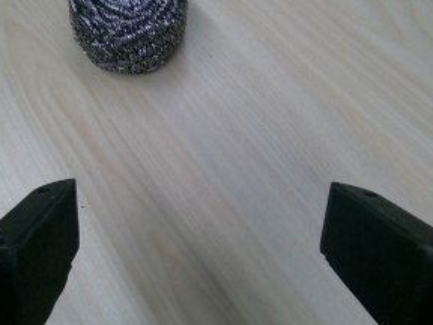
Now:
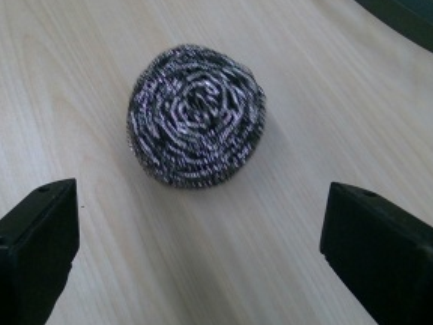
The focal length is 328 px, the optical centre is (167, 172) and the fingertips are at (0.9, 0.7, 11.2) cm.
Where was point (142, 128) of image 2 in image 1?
[79, 3]
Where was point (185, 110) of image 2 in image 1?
out of view
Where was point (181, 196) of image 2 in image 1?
[131, 83]
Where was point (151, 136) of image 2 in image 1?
[88, 9]
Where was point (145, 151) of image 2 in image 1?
[86, 26]
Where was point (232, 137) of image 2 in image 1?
out of view
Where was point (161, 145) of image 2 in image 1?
[98, 14]
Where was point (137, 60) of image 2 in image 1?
out of view
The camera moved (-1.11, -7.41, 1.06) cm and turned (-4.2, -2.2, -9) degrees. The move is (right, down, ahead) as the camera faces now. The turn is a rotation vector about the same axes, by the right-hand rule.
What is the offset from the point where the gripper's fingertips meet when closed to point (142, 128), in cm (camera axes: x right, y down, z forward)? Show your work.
Match in image 1: (79, 3)
Lens distortion: small
Corrected for the turn = (79, 3) rotated by (4.2, 2.2, 9) degrees = (119, -38)
Shift in y = -38 − 128 = -166 px
Pixels from centre = -38 − 172 = -210 px
Depth = (focal length × move down − pixels from centre × move ahead) ÷ shift = (328 × (-7.41) − (-210) × 1.06) ÷ (-166) = (-2430.48 − (-222.6)) ÷ (-166) = -2207.88 ÷ (-166) = 13.3 cm
Right of the camera = (x − centre x) × depth ÷ focal length = (142 − 167) × 13.3 ÷ 328 = -1.0 cm
Down from the camera = (y − centre y) × depth ÷ focal length = (128 − 172) × 13.3 ÷ 328 = -1.8 cm
From the fingertips = (right, down, depth) − fingertips = (-1.0, -1.8, 13.3) − (0.9, 0.7, 11.2) = (-1.9, -2.5, 2.1) cm
Would the fingertips close on that exact spot? no
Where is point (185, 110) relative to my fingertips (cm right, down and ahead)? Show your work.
Match in image 1: out of view, so can't triangulate
Depth by eye ≈ 12.9 cm
Right of the camera = (x − centre x) × depth ÷ focal length = (185 − 167) × 12.9 ÷ 328 = 0.7 cm
Down from the camera = (y − centre y) × depth ÷ focal length = (110 − 172) × 12.9 ÷ 328 = -2.4 cm
From the fingertips = (right, down, depth) − fingertips = (0.7, -2.4, 12.9) − (0.9, 0.7, 11.2) = (-0.2, -3.1, 1.7) cm
Would the fingertips close on that exact spot? no
